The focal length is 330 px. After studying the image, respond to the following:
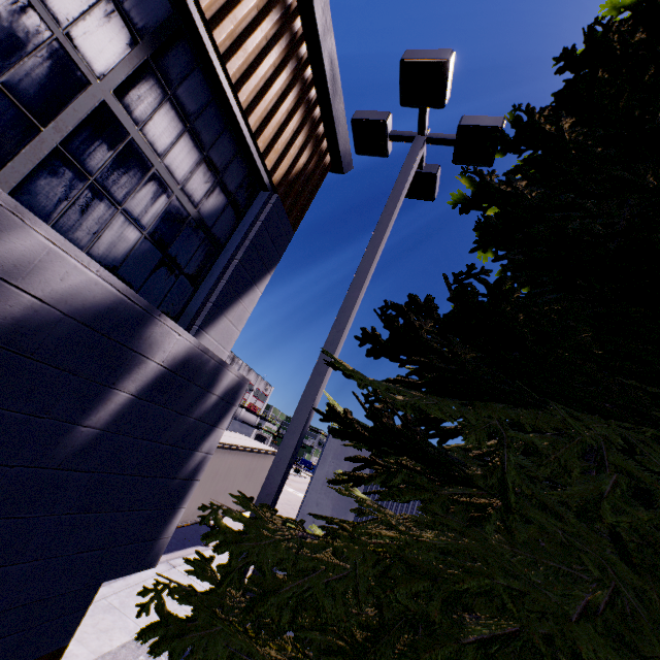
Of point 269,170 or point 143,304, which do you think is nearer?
point 143,304

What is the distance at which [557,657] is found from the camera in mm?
1816

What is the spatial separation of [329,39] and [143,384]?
3.04 m

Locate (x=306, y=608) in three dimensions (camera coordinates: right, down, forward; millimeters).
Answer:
(-191, 2297, 2717)

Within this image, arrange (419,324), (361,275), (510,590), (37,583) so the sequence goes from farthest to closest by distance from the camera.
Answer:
(361,275), (419,324), (37,583), (510,590)

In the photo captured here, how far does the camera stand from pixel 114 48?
1.60 meters

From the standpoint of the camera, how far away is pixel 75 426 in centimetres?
157

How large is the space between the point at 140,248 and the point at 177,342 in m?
0.61

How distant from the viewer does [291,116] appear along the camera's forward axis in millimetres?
2787

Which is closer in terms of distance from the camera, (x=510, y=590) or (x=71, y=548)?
(x=510, y=590)

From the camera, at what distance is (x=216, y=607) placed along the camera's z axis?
2457 mm

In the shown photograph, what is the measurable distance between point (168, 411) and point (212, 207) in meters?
1.48

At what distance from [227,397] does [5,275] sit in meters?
1.70

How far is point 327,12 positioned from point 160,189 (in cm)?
202

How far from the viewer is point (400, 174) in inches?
205

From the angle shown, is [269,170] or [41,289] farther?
[269,170]

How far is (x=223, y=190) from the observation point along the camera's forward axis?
249cm

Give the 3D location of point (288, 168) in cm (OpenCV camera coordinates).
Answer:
(-37, -144, 295)

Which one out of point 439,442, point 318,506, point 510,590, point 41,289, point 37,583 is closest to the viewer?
point 41,289

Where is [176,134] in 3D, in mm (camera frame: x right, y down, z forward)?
(-936, -1195, 2018)

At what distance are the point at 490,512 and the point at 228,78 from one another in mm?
3266

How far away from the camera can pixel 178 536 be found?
13.0 m

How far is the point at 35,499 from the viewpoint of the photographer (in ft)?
4.89
